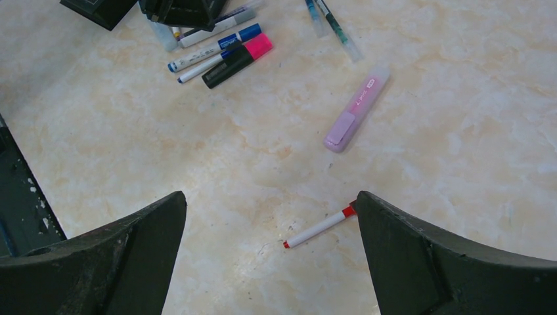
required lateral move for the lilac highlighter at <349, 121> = right
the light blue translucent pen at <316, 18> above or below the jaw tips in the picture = above
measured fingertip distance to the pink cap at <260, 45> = 11.6 inches
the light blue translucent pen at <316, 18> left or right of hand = right
